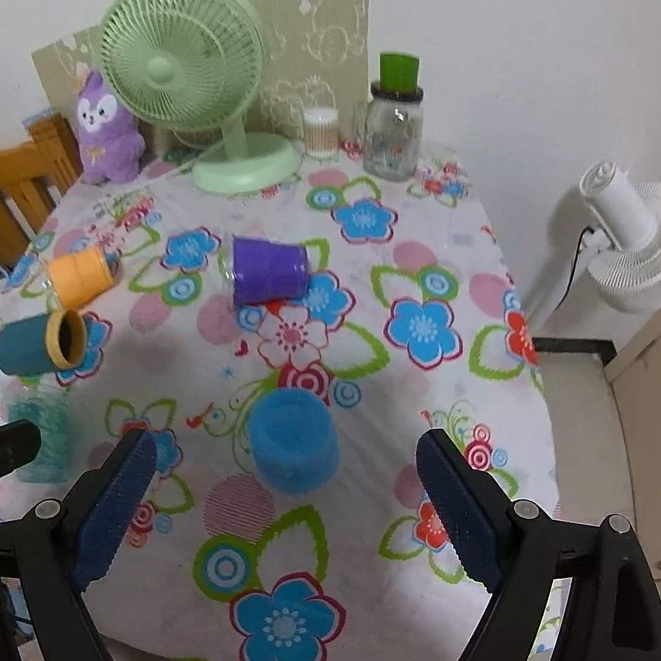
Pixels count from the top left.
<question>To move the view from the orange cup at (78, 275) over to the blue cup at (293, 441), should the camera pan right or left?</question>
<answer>right</answer>
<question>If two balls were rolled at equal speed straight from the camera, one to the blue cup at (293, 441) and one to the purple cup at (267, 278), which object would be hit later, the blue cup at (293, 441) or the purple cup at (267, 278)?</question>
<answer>the purple cup</answer>
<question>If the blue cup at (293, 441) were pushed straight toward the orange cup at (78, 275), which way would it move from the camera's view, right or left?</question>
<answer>left</answer>
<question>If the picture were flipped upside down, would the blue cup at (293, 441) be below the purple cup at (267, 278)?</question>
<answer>no</answer>
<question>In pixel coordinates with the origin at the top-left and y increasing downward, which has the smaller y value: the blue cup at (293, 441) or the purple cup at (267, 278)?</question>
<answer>the purple cup</answer>
